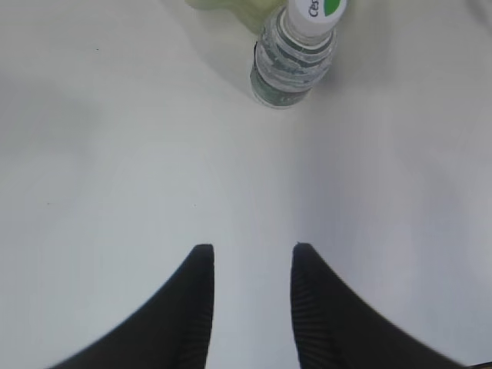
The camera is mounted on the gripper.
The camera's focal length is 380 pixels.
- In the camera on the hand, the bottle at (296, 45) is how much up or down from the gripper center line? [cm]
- 6.4 centimeters up.
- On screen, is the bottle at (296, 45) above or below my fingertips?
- Above.
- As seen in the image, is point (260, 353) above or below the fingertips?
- Below.
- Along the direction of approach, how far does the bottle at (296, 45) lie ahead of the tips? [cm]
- Roughly 16.6 centimeters.
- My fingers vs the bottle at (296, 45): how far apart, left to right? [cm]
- 2.9 centimeters to the right.
